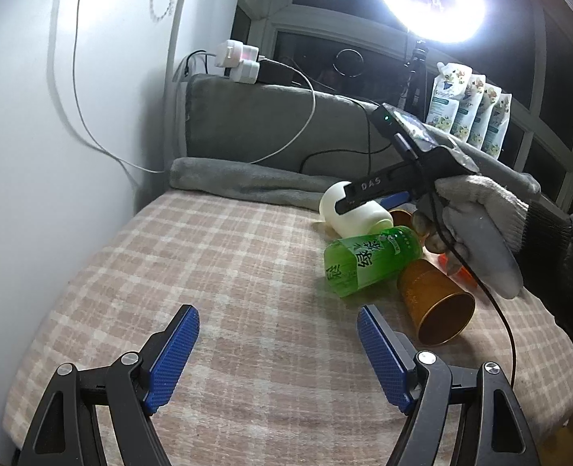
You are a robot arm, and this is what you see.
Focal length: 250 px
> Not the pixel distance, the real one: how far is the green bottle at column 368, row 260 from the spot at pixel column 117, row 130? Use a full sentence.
The segment joining the green bottle at column 368, row 260 and the spot at pixel column 117, row 130 has a length of 38.3 cm.
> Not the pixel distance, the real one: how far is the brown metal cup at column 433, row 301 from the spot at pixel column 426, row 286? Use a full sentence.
The segment joining the brown metal cup at column 433, row 301 and the spot at pixel column 426, row 286 has a length of 2.4 cm.
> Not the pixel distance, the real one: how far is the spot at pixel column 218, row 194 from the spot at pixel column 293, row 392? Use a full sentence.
The segment joining the spot at pixel column 218, row 194 and the spot at pixel column 293, row 392 has a length of 32.4 cm.
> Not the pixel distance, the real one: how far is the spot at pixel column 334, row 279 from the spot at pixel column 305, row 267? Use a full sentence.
The segment joining the spot at pixel column 334, row 279 and the spot at pixel column 305, row 267 has a length of 4.1 cm.
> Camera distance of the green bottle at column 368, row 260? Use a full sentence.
In this image, the depth of the green bottle at column 368, row 260 is roughly 23.5 cm.
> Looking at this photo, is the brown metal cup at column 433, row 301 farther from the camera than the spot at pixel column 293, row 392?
yes
